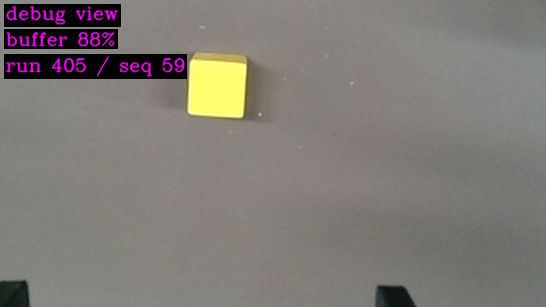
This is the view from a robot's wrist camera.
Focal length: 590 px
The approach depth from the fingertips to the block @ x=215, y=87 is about 0.359 m.
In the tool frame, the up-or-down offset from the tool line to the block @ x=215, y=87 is 0.017 m up.
